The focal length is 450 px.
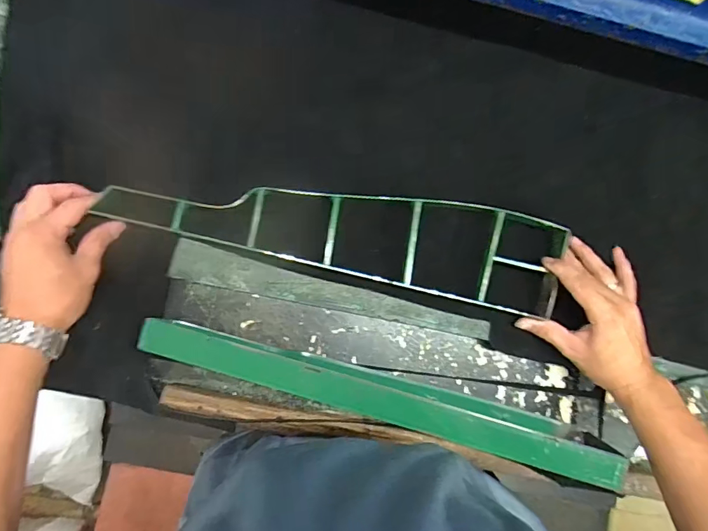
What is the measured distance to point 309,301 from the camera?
49.8 centimetres

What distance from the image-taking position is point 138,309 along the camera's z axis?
0.46 meters

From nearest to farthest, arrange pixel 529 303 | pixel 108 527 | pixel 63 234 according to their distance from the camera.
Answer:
pixel 63 234
pixel 529 303
pixel 108 527

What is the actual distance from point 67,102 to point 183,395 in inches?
12.96

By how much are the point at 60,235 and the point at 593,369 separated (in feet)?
1.79

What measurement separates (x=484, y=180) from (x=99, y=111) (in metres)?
0.42

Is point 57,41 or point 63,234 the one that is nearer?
point 63,234

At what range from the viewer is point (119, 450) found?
1.28m

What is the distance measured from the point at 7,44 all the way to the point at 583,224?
2.179 ft

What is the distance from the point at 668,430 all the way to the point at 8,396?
572mm

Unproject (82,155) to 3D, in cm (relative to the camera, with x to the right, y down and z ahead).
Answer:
(-28.3, -11.5, 47.1)

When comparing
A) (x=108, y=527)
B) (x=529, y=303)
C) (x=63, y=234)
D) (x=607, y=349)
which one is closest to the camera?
(x=63, y=234)

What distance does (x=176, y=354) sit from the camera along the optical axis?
1.474 feet

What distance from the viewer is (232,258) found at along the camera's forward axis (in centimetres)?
48.7

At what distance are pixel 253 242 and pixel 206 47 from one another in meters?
0.22

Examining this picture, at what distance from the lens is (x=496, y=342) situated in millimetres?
528

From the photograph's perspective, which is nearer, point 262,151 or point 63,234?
point 63,234

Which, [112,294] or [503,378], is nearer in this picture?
[112,294]

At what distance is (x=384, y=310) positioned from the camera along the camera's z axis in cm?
50.1

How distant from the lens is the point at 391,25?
47.8 cm

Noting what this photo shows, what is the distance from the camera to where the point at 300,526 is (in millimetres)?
261

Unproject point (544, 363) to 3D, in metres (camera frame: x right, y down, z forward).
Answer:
(0.229, 0.118, 0.543)

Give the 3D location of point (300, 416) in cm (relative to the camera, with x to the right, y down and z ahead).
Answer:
(-5.7, 16.3, 48.7)
